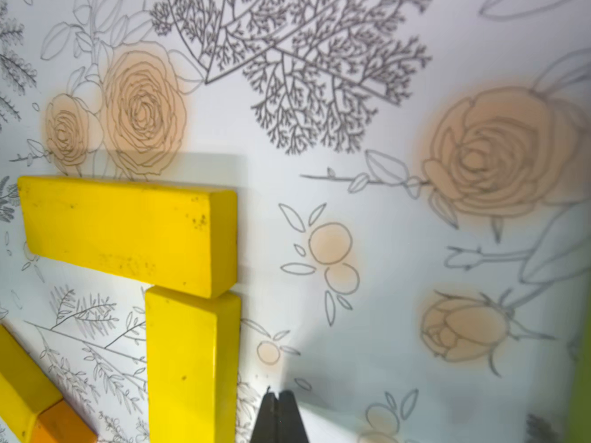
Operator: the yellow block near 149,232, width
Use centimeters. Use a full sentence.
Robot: The yellow block near 149,232 is roughly 3 centimeters across.
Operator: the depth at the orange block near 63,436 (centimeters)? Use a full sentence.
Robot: The orange block near 63,436 sits 15 centimeters from the camera.
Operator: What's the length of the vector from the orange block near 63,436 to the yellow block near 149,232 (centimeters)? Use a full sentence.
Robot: The distance separating the orange block near 63,436 and the yellow block near 149,232 is roughly 12 centimeters.
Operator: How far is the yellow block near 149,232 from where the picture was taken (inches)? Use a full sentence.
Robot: In this image, the depth of the yellow block near 149,232 is roughly 4 inches.
